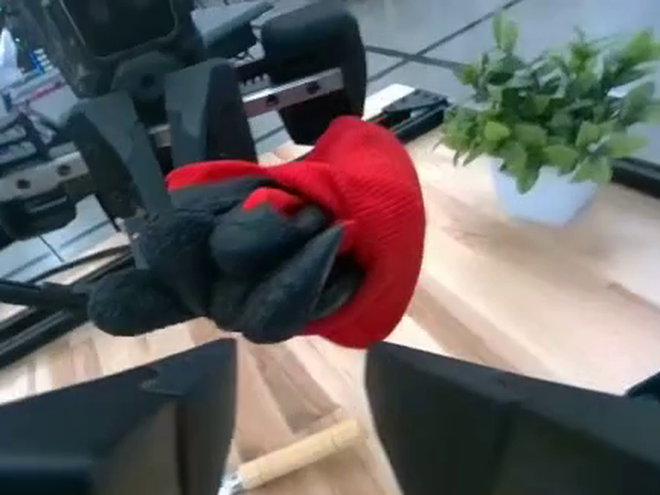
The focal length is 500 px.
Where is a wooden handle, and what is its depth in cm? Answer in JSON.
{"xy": [314, 448], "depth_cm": 34.3}
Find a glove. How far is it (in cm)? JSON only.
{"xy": [281, 252], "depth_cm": 13.5}
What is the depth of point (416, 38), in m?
3.414
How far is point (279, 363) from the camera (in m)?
0.429
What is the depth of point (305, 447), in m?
0.344
